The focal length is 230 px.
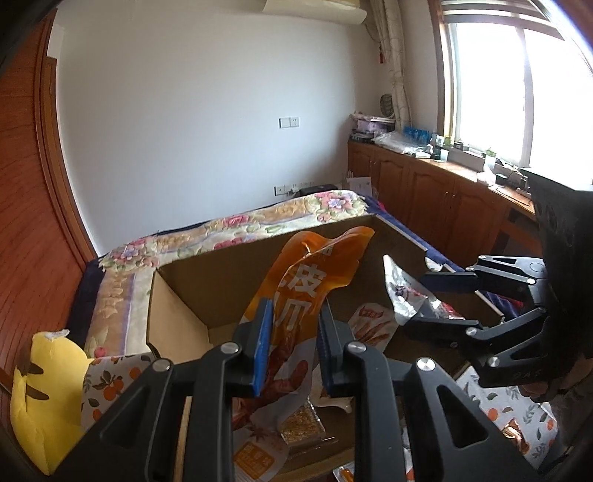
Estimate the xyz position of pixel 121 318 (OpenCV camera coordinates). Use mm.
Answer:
(-560, 235, 550)

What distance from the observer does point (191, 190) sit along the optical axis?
168.6 centimetres

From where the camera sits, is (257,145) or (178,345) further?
(257,145)

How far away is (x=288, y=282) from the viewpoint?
13.0 cm

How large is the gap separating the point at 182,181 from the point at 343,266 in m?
1.83

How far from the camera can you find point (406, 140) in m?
1.52

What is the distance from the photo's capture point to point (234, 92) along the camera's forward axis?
4.643 feet

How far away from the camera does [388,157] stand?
62.41 inches

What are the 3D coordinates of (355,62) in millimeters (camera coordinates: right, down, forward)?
(575, -1735, 1570)

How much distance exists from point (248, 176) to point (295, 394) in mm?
1906

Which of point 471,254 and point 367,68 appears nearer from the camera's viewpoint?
point 471,254

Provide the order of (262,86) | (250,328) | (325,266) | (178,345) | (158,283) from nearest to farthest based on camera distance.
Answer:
1. (250,328)
2. (325,266)
3. (178,345)
4. (158,283)
5. (262,86)

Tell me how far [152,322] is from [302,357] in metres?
0.15

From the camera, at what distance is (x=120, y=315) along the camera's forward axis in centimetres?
56.1

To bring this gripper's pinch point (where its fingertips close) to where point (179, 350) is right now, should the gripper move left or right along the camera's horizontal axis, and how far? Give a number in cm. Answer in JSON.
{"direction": "left", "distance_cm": 11.7}

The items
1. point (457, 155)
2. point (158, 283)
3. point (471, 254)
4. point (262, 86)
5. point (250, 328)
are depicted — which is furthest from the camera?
point (262, 86)

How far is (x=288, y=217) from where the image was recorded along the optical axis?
44.88 inches

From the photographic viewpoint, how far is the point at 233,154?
168.7 centimetres

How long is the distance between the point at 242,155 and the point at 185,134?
50.2 cm

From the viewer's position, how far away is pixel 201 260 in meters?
0.25

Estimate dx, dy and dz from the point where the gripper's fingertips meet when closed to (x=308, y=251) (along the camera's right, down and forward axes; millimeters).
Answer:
(9, -31, 14)

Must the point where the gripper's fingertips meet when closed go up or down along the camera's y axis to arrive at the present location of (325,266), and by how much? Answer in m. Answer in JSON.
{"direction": "up", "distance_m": 0.023}

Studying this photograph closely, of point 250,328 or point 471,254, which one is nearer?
point 250,328

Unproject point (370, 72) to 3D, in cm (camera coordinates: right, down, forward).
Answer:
(74.0, -170.6, 166.1)

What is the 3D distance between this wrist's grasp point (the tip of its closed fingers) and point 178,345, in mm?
152

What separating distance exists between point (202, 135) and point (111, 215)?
3.383ft

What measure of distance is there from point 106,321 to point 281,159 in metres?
1.75
